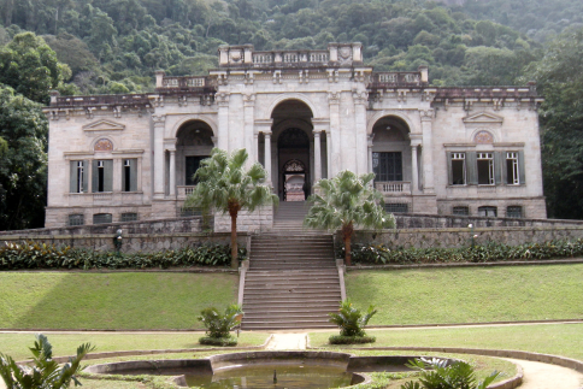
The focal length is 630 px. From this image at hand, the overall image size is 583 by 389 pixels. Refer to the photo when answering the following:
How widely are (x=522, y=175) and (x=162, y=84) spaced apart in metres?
23.1

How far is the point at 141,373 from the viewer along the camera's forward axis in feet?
41.1

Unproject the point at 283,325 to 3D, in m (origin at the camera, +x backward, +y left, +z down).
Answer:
(-22.35, 0.28, 4.68)

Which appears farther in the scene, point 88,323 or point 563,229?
point 563,229

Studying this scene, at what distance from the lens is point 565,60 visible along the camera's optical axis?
4560cm

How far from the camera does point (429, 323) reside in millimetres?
21197

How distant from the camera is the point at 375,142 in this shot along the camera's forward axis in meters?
40.1

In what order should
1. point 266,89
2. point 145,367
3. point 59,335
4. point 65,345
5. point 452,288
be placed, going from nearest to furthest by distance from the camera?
1. point 145,367
2. point 65,345
3. point 59,335
4. point 452,288
5. point 266,89

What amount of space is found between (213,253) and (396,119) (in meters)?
17.1

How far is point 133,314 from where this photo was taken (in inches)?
872

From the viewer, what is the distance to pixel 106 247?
28187 mm

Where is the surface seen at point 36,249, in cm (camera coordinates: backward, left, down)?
(-2746, 1105, 241)

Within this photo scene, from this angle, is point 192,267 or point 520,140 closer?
point 192,267

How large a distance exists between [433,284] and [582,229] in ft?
28.2

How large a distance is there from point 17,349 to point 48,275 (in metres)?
10.8

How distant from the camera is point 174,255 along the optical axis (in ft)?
90.7

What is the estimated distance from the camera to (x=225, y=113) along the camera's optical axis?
34.4 m

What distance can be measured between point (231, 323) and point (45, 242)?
13898mm

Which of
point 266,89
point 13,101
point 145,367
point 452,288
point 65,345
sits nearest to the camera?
point 145,367

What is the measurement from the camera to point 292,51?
114ft

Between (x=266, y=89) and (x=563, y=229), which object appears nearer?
(x=563, y=229)

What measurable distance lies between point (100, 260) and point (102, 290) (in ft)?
11.0

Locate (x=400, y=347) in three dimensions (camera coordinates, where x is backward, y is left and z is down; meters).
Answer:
(-14.60, -2.55, 3.57)
